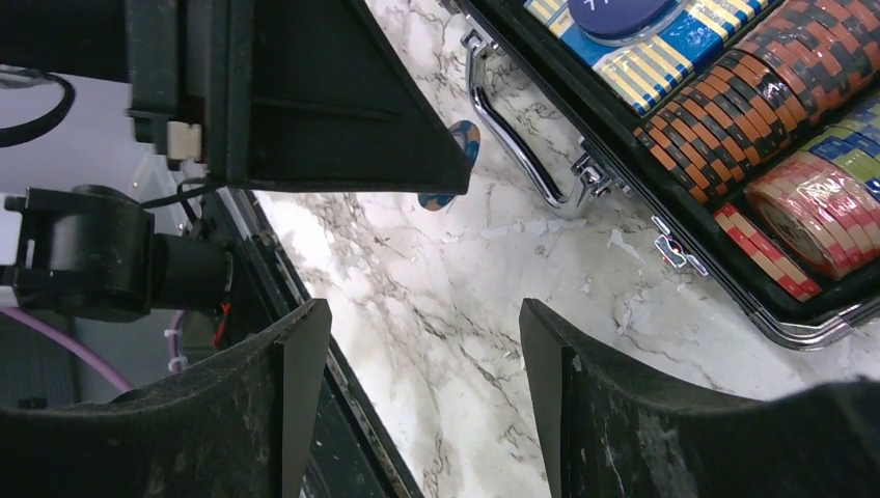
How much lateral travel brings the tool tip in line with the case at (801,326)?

4.6 inches right

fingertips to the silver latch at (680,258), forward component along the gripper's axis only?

0.9 inches

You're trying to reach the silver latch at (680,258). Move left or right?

Right

